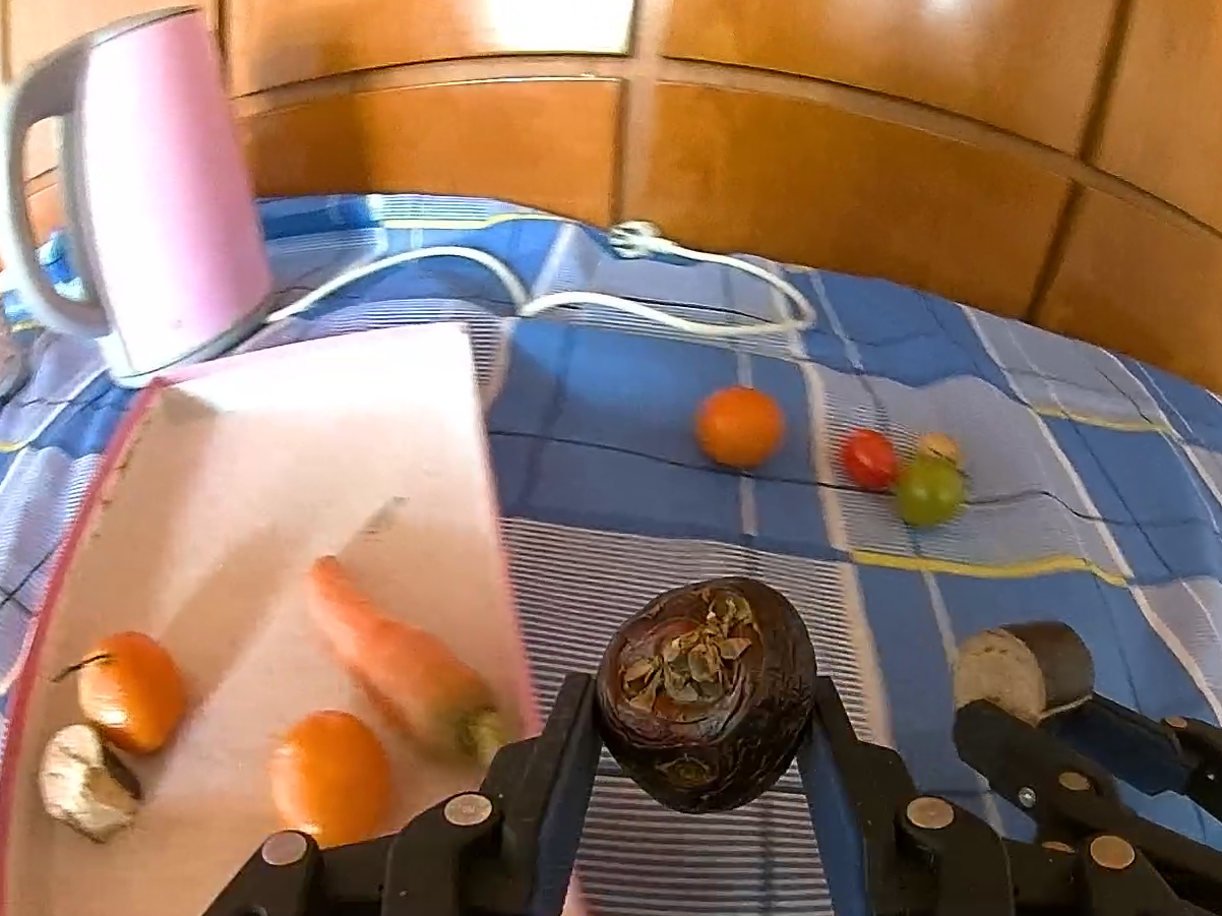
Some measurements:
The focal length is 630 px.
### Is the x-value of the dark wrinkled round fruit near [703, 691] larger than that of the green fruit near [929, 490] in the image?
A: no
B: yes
A: no

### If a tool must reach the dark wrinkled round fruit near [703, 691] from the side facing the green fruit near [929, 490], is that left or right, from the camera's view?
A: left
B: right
B: right

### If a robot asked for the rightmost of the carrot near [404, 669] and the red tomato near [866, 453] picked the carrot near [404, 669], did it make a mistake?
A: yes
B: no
A: yes

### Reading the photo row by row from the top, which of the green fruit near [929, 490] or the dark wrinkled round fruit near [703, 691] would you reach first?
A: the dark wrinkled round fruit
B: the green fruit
B: the green fruit

